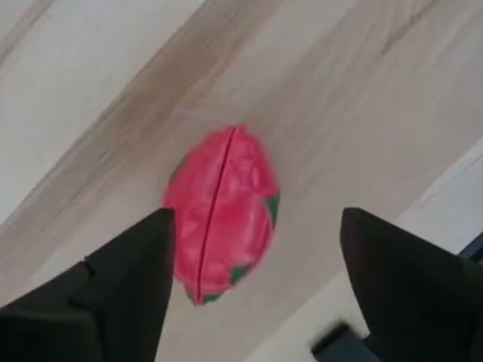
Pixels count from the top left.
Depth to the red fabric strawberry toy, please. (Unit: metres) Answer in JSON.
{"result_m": 0.15}

